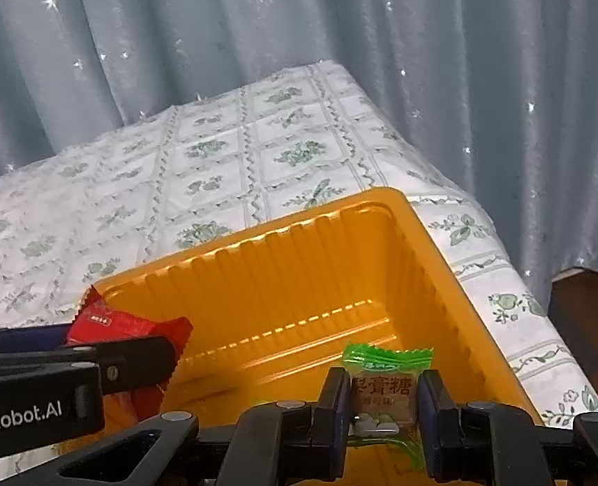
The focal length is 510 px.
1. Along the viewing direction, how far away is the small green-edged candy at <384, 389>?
Maybe 12.9 cm.
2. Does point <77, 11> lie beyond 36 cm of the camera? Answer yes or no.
yes
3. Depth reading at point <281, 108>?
62.0 cm.
